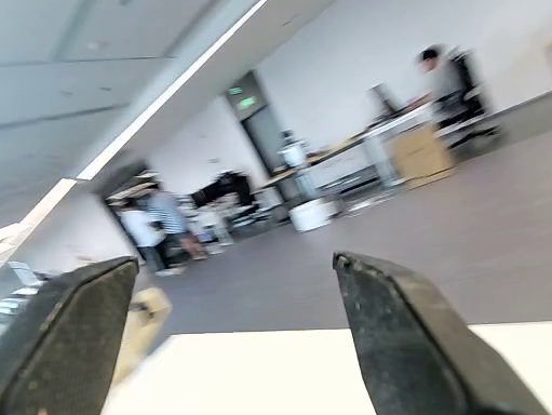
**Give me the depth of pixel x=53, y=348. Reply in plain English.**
The depth is 5.5 cm.

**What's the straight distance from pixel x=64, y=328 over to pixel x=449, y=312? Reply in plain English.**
About 7.5 cm.

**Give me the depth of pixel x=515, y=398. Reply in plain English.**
Somewhere near 5.1 cm.

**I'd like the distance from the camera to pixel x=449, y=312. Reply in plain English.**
Somewhere near 6.6 cm.

